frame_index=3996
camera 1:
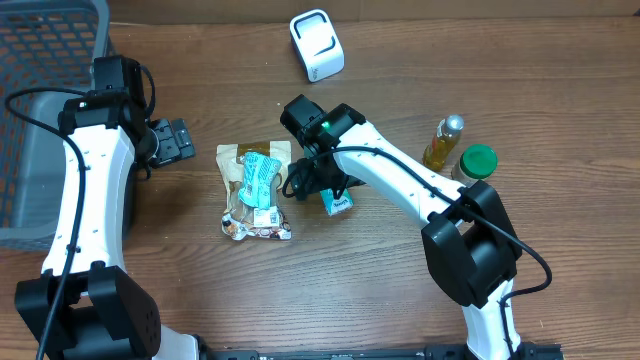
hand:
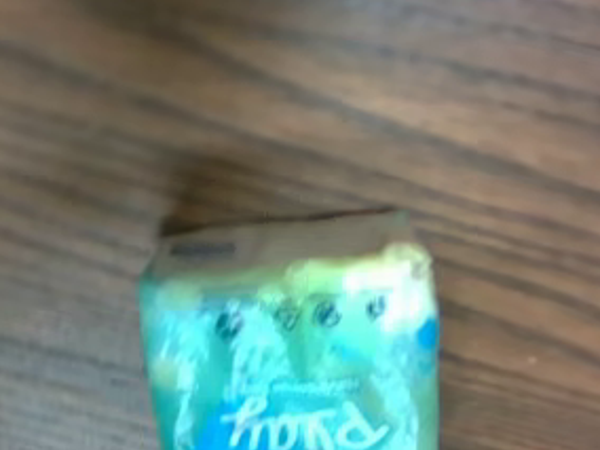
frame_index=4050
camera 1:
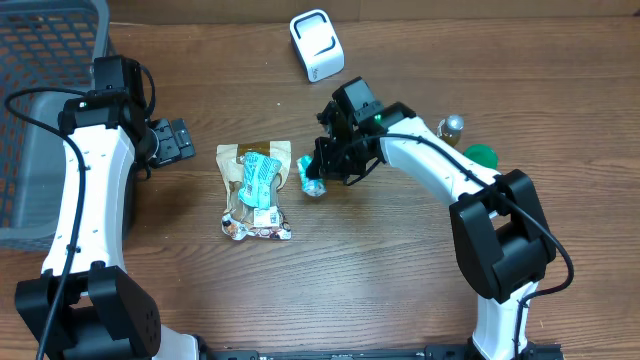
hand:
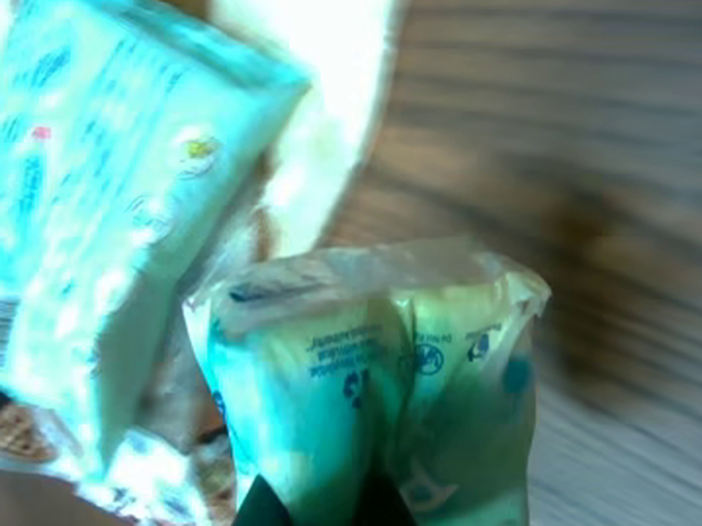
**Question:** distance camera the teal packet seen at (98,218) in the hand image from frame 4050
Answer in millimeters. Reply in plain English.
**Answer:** It's 147 mm away.

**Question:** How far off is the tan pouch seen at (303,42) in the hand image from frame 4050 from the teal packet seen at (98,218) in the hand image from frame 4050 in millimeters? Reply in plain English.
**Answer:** 63 mm or so.

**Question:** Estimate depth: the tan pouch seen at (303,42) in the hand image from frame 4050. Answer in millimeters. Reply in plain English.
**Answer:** Maybe 146 mm.

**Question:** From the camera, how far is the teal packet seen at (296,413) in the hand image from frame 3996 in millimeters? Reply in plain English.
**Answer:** Approximately 107 mm.

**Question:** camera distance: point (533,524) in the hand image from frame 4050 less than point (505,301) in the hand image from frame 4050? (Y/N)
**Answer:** N

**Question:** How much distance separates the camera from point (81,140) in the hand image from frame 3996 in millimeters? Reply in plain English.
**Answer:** 132 mm from the camera.

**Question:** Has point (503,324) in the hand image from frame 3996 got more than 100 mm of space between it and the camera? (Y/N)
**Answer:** Y

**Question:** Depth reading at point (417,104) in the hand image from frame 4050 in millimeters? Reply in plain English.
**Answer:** Roughly 144 mm from the viewpoint.

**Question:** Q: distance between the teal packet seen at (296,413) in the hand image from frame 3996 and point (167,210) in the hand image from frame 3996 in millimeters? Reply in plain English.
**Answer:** roughly 52 mm

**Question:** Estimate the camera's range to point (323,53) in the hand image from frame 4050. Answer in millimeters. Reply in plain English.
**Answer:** It's about 146 mm away.

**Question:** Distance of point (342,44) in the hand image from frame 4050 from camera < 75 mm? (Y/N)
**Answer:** N

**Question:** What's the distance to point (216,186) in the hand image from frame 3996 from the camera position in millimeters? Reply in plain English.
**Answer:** 138 mm, roughly.

